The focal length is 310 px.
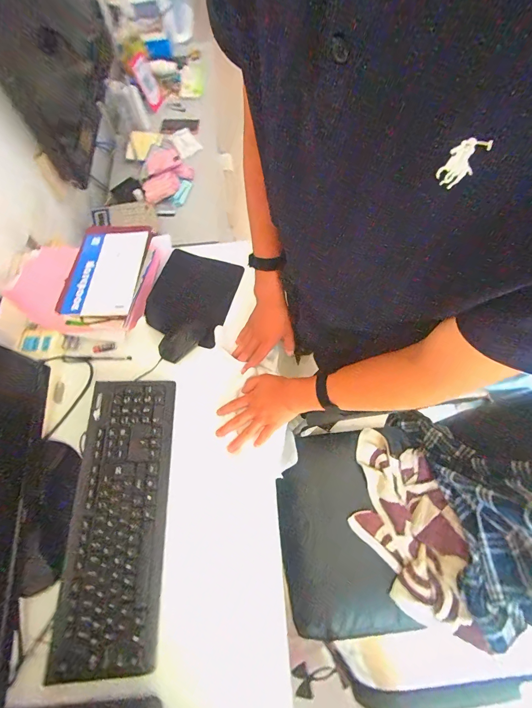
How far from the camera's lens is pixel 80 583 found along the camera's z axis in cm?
47.1

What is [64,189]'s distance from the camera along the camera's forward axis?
881mm

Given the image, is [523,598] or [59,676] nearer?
[59,676]

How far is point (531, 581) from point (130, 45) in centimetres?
197.7

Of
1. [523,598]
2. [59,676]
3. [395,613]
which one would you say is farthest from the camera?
[395,613]

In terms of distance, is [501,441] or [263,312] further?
[501,441]

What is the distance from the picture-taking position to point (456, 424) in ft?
2.363

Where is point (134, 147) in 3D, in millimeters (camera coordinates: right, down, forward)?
(-458, -720, 1066)

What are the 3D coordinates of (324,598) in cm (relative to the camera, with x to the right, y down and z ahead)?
(13.7, 57.8, 72.5)

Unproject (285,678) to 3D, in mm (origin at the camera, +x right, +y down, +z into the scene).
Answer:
(27, 462, 437)

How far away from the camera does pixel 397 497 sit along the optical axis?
0.764 m

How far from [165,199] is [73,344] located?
2.010 ft

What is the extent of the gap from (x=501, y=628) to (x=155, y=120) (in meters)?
1.723

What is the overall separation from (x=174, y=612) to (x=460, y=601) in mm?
587

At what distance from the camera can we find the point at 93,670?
43.6 centimetres

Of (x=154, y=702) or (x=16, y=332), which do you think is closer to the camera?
(x=154, y=702)

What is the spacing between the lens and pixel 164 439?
22.37 inches

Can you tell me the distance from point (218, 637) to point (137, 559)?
17.0 cm

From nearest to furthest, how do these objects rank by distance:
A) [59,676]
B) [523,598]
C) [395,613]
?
[59,676] → [523,598] → [395,613]

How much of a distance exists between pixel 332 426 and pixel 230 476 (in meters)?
0.396

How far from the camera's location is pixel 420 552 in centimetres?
71.9

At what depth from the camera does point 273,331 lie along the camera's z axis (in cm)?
56.3

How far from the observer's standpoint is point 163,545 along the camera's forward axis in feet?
1.665
